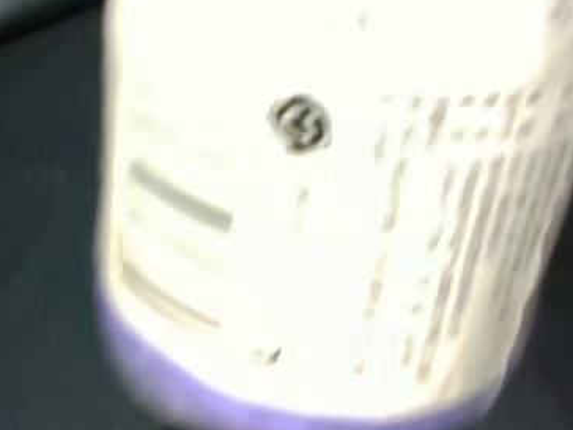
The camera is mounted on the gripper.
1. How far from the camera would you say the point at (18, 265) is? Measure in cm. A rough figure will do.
39
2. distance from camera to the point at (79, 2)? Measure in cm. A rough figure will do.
42
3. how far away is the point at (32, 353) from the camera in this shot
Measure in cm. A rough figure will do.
38
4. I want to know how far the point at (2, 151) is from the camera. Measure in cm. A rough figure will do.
41
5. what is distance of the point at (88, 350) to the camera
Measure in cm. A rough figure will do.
38
